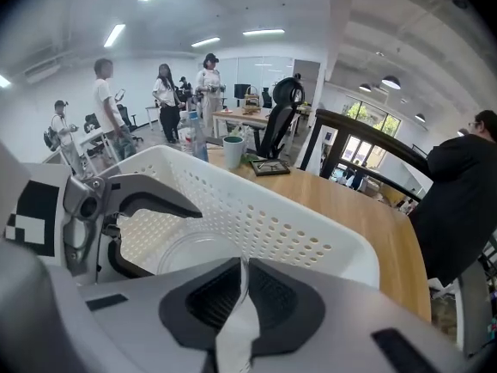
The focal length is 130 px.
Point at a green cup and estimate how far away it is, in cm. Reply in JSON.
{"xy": [234, 151], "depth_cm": 49.5}
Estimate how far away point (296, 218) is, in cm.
13.1
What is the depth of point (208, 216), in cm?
24.7
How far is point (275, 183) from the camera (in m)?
0.493
